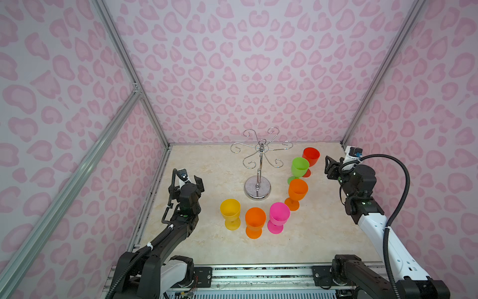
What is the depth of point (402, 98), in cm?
81.4
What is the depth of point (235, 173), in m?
1.08
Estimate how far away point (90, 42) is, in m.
0.68
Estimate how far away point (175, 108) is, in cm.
106.0
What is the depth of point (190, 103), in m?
1.04
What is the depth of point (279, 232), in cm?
87.2
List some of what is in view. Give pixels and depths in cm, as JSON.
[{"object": "yellow plastic wine glass", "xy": [230, 211], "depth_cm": 83.2}, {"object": "pink plastic wine glass", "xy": [279, 213], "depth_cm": 78.4}, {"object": "red plastic wine glass", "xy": [312, 154], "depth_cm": 95.7}, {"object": "green plastic wine glass", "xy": [300, 166], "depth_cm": 96.8}, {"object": "aluminium diagonal frame bar", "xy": [135, 95], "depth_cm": 89.9}, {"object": "aluminium base rail", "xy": [277, 278], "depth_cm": 75.4}]
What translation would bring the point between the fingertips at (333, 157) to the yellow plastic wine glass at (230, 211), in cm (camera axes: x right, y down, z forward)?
-43.3, 23.9, 5.4
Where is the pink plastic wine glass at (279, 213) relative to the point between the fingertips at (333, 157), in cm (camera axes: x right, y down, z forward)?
-22.3, 23.6, 0.6
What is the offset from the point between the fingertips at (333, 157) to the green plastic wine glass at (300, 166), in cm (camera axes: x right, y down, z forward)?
-8.1, 4.2, 19.0
